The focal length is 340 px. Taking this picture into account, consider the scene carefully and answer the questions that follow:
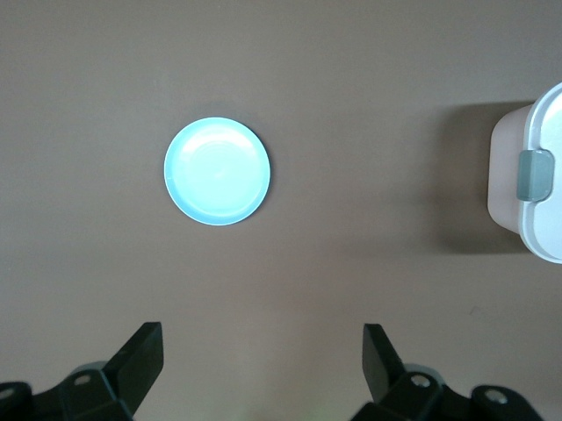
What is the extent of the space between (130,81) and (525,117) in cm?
61.4

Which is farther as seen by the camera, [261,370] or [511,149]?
[261,370]

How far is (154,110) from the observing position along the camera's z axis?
0.59 metres

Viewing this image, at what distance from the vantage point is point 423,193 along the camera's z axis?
589 millimetres

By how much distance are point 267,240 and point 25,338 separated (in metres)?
0.54

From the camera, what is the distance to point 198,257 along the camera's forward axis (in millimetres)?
633

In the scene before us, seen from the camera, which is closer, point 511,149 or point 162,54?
point 511,149

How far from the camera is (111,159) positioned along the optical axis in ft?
2.01

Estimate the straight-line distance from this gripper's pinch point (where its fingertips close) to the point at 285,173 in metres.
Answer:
0.45

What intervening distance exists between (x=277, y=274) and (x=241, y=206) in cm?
14.1

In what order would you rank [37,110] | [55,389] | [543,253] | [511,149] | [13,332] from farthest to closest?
[13,332]
[37,110]
[511,149]
[543,253]
[55,389]

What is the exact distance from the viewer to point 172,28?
56.9cm

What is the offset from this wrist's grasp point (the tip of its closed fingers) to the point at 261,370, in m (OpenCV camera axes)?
(-0.034, 0.244, 0.499)

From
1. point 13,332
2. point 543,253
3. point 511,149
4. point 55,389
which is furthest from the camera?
point 13,332

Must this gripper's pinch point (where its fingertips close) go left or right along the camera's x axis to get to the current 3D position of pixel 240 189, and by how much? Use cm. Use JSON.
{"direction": "left", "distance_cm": 6.7}

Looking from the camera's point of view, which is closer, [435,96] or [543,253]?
[543,253]

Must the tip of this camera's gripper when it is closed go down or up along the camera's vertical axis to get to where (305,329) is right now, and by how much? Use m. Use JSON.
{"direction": "down", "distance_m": 0.156}

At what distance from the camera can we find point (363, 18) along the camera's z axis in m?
0.55

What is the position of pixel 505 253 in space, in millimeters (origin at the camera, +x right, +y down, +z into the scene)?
(393, 70, 598)

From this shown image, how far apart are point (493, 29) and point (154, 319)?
78.3 centimetres

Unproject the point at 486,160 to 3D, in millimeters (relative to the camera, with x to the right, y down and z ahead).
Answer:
(345, -91, 574)

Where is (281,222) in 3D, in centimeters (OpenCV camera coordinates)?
(-0.4, 1.4, 61.3)

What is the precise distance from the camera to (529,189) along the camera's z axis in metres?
0.43

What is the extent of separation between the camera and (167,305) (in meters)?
0.65

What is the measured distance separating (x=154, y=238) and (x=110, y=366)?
0.55m

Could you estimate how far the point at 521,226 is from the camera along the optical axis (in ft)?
1.47

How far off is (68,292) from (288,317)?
1.415ft
